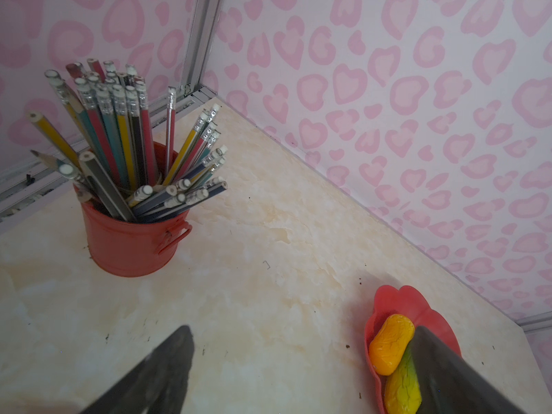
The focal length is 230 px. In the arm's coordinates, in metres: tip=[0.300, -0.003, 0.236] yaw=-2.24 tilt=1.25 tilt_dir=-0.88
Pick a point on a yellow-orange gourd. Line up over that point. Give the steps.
Yellow-orange gourd: at (388, 345)
Spot straight below the gripper: (181, 394)
Error right in the picture ~ 0.276 m
Error up in the picture ~ 0.061 m
Picture right, in the arm's axes = (cos(yaw), sin(yaw)) = (cos(-2.24), sin(-2.24)) = (-0.620, -0.784)
Picture up, in the arm's axes = (-sin(yaw), cos(yaw)) = (0.784, -0.620)
Move = error right * picture right + error up * picture up = 0.276 * (-0.620, -0.784) + 0.061 * (0.784, -0.620) = (-0.123, -0.254) m
Goal = tip + move = (0.300, -0.003) + (-0.123, -0.254) = (0.177, -0.257) m
Distance to move = sqrt((-0.123)**2 + (-0.254)**2) = 0.282 m
Already lined up (within 0.02 m)? 0.282 >= 0.02, so no
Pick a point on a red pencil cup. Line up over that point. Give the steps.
Red pencil cup: at (132, 249)
Spot straight below the gripper: (181, 394)
Error right in the picture ~ -0.087 m
Error up in the picture ~ 0.096 m
Picture right, in the arm's axes = (cos(yaw), sin(yaw)) = (cos(-2.24), sin(-2.24)) = (-0.620, -0.784)
Picture up, in the arm's axes = (-sin(yaw), cos(yaw)) = (0.784, -0.620)
Move = error right * picture right + error up * picture up = -0.087 * (-0.620, -0.784) + 0.096 * (0.784, -0.620) = (0.129, 0.009) m
Goal = tip + move = (0.300, -0.003) + (0.129, 0.009) = (0.429, 0.006) m
Distance to move = sqrt(0.129**2 + 0.009**2) = 0.129 m
Already lined up (within 0.02 m)? 0.129 >= 0.02, so no
